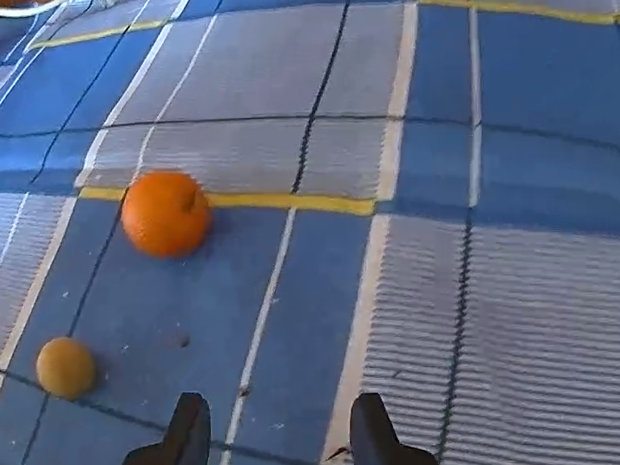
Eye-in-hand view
Query: Looking at the picture, what's the actual width of the orange at (x=166, y=208)? Answer in millimetres. Roughly is fine.
Result: 39 millimetres
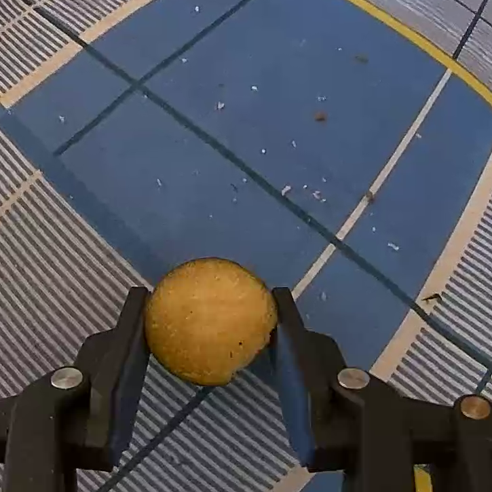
Query: Looking at the picture, what's the actual width of the round tan fruit at (x=211, y=315)? Answer in millimetres. Roughly is fine.
Result: 34 millimetres
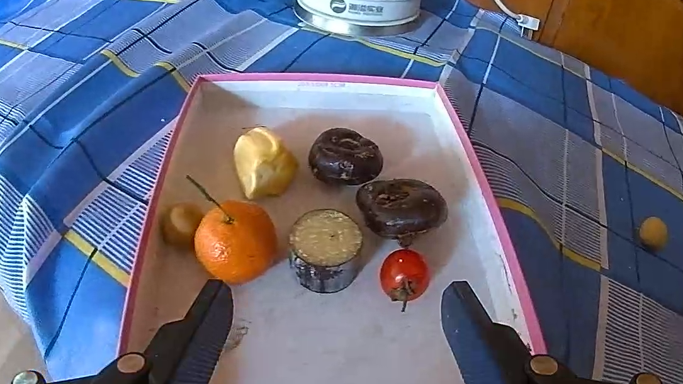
Query: Looking at the picture, what's the actual width of the cherry tomato at (x=403, y=271)? Answer in millimetres. Roughly is fine.
Result: 25 millimetres
